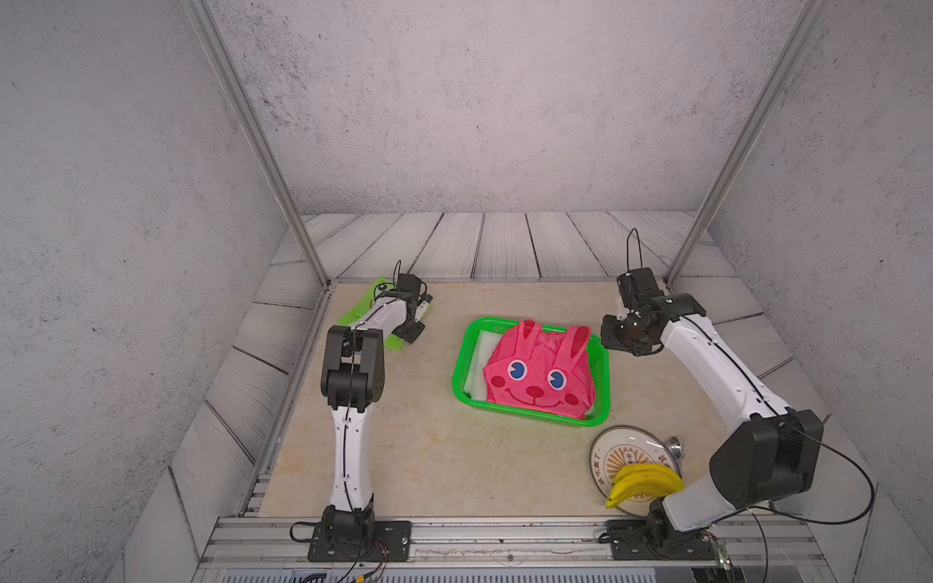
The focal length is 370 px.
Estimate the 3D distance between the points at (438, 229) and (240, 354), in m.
0.62
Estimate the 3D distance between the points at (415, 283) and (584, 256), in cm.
58.9
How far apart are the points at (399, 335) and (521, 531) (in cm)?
54.4
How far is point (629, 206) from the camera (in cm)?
106.6
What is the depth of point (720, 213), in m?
1.02
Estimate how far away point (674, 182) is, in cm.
100.7
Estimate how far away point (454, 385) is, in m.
0.89
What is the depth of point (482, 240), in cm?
115.3
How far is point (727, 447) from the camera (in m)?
0.46
